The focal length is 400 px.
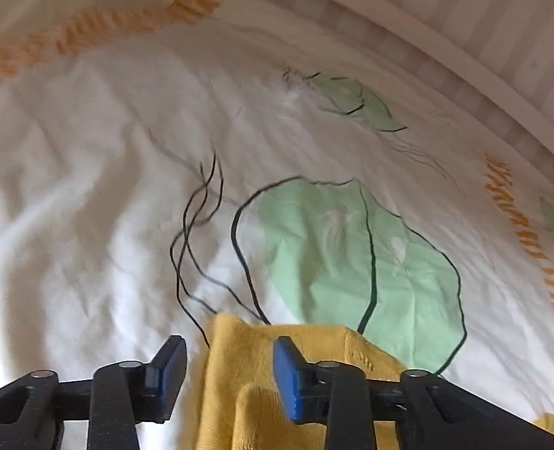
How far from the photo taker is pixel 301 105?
0.595 meters

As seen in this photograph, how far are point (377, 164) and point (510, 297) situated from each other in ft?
0.836

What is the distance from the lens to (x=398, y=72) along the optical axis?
3.112ft

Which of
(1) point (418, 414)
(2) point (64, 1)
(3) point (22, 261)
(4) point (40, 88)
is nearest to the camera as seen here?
(1) point (418, 414)

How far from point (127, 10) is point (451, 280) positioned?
0.658 m

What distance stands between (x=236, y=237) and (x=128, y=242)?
0.088 meters

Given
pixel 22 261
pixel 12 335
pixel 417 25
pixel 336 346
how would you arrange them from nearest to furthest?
pixel 12 335 → pixel 22 261 → pixel 336 346 → pixel 417 25

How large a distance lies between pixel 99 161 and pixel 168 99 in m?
0.168

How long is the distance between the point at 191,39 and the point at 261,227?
475mm

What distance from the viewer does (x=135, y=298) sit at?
0.207m

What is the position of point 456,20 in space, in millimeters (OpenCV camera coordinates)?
(488, -545, 887)

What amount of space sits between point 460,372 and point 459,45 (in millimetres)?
938

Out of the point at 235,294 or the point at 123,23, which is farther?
the point at 123,23

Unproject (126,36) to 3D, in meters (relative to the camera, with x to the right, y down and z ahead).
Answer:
(-0.218, -0.291, 0.529)

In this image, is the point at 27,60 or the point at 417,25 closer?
the point at 27,60

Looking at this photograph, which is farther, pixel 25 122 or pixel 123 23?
pixel 123 23

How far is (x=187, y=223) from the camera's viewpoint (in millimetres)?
281

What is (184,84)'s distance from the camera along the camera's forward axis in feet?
1.541

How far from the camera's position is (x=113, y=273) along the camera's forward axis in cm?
21.2

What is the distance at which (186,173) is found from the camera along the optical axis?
1.070 feet

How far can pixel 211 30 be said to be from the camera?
75.3 cm

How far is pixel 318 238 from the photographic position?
1.146ft

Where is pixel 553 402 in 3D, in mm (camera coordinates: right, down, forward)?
(296, 173, 314)
